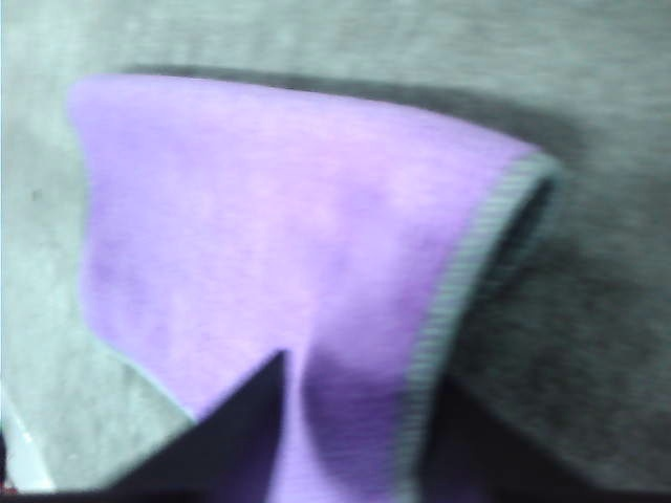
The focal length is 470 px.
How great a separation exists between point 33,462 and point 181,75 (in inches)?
13.37

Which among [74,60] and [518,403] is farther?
[74,60]

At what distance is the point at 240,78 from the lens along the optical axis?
0.576 feet

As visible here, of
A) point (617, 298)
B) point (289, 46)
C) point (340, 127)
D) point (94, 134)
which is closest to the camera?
point (617, 298)

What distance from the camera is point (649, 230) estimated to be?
0.088 metres

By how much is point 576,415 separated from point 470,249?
0.143 feet

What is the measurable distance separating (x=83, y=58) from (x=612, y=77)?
0.975ft

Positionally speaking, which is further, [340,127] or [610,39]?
[340,127]

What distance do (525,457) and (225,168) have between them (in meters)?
0.124

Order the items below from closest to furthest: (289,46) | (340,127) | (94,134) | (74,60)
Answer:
(340,127) < (289,46) < (94,134) < (74,60)

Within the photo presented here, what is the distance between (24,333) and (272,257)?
330mm

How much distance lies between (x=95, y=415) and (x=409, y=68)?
10.39 inches

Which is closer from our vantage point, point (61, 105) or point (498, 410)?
point (498, 410)

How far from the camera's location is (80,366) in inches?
11.55

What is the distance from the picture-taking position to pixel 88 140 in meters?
0.226

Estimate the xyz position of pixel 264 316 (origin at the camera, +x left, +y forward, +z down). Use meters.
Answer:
(0.026, 0.154, 0.022)

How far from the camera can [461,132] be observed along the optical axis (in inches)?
3.72

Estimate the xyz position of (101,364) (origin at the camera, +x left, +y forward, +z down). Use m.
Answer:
(0.138, 0.271, 0.065)

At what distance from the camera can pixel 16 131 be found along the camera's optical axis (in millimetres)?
391

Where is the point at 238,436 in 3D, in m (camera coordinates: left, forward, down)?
(0.018, 0.082, 0.032)

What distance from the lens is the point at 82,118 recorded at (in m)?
0.223

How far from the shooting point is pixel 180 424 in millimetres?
210

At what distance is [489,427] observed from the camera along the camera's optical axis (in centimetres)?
8.4
